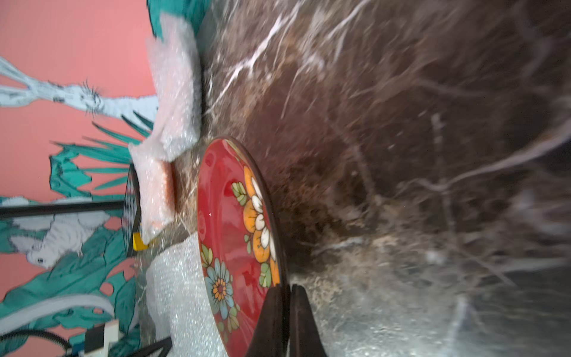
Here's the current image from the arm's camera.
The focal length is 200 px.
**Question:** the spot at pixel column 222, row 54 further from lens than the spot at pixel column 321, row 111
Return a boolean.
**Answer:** true

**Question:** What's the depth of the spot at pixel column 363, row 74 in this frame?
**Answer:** 13.4 cm

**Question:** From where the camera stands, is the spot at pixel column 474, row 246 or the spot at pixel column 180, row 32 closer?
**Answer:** the spot at pixel column 474, row 246

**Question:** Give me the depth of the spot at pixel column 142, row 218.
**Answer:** 42.2 cm

